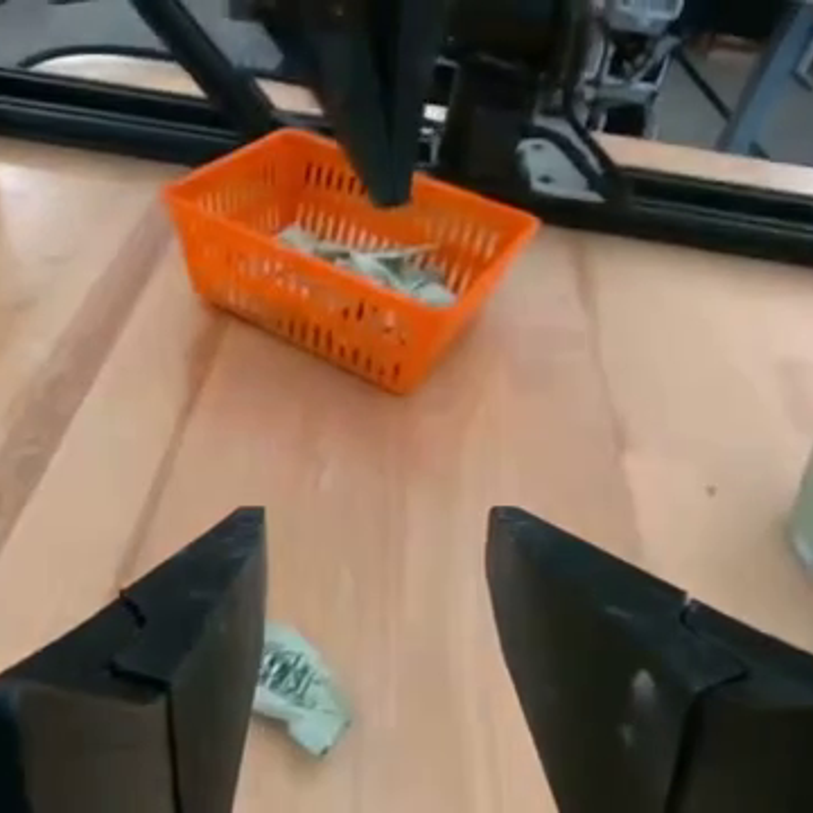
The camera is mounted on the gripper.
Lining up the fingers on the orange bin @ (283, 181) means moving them 0.9 in left and 1.3 in up.
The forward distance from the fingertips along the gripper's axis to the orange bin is 12.7 in.
